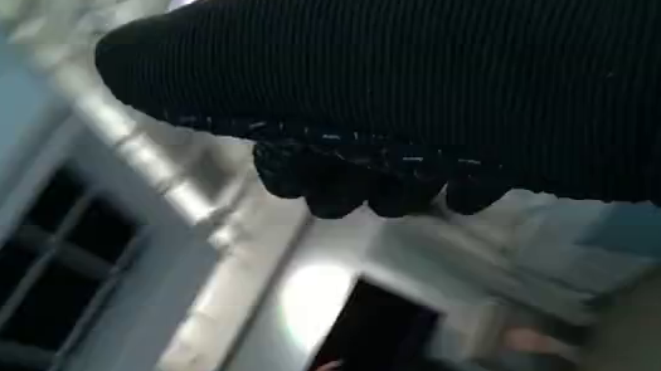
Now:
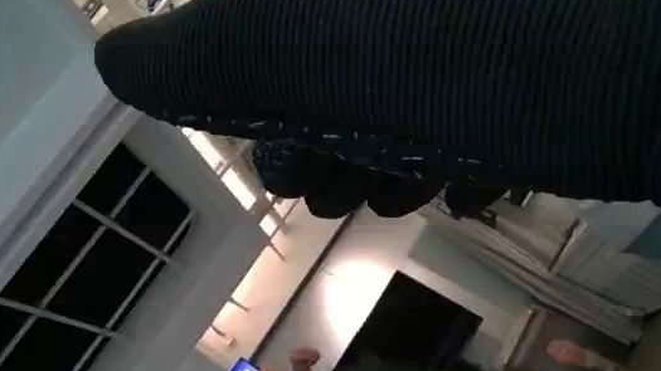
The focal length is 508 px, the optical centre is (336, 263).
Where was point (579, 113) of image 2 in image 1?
on the gripper
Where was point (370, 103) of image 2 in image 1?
on the gripper
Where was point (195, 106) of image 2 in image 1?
on the gripper
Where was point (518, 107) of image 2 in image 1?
on the gripper
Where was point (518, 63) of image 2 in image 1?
on the gripper
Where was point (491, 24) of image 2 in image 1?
on the gripper
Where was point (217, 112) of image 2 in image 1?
on the gripper
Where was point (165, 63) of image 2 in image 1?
on the gripper
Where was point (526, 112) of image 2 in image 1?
on the gripper
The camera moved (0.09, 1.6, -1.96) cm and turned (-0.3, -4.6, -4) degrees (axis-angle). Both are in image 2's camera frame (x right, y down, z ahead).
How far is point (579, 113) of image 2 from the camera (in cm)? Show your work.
Match in image 1: it moves with the camera, so can't triangulate
Depth by eye ≈ 5.4 cm
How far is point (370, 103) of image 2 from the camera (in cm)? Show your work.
Match in image 1: it moves with the camera, so can't triangulate
Depth by eye ≈ 6.2 cm
